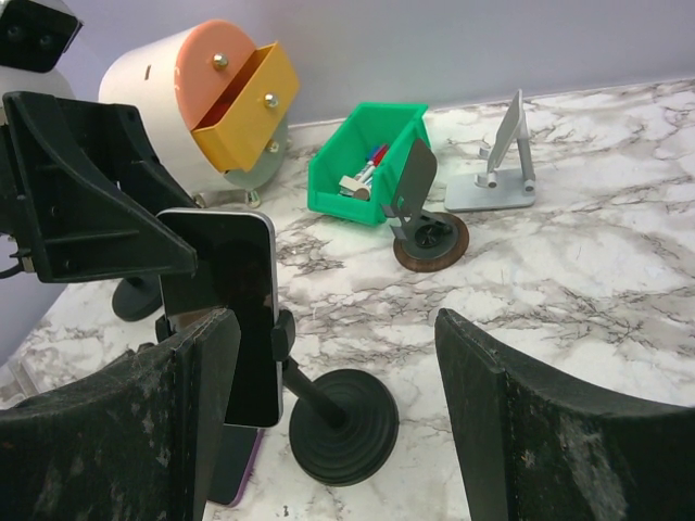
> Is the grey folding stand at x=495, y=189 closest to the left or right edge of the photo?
Right
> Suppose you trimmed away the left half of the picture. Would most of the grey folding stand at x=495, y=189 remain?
Yes
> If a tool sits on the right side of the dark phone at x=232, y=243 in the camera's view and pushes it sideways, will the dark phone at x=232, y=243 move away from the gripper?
Yes
